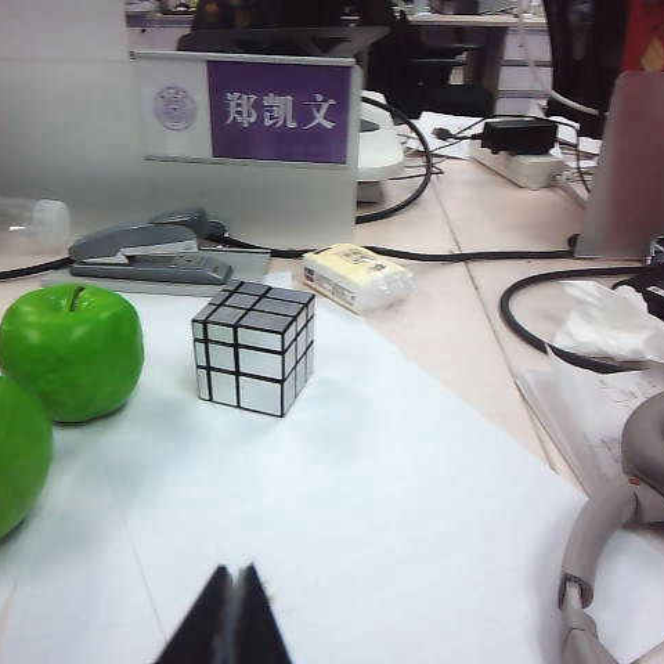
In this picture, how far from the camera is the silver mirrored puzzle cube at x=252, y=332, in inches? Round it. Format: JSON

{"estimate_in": 14}

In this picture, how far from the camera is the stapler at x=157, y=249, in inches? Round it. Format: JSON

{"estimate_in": 20}

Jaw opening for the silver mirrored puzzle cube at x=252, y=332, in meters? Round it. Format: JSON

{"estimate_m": 0.08}

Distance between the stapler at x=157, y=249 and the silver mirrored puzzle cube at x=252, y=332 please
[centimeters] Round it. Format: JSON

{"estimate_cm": 21}

